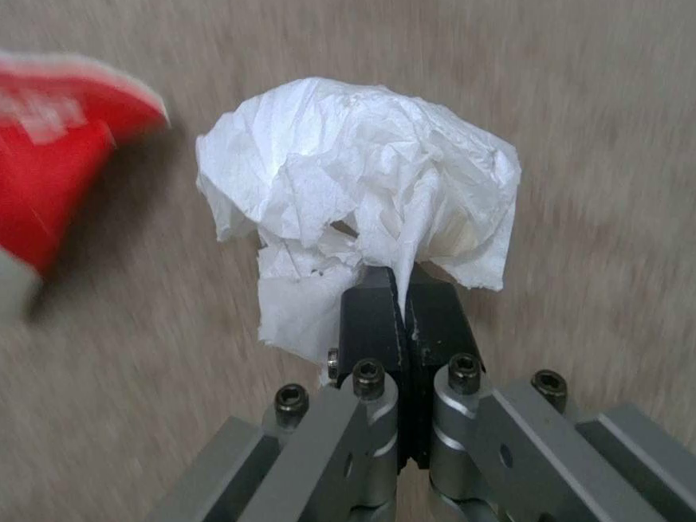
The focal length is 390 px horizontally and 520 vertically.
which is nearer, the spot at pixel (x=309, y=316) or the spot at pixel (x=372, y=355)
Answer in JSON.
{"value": "spot at pixel (x=372, y=355)"}
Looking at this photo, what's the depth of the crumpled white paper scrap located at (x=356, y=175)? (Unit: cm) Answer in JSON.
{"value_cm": 13.8}
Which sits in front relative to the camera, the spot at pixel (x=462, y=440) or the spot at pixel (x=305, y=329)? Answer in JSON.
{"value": "spot at pixel (x=462, y=440)"}
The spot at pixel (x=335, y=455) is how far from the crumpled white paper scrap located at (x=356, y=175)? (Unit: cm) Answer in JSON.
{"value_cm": 8.3}
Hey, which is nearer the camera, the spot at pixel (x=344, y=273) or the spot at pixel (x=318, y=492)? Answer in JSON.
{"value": "spot at pixel (x=318, y=492)"}
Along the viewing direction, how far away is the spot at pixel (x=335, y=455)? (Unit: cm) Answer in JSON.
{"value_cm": 7.2}
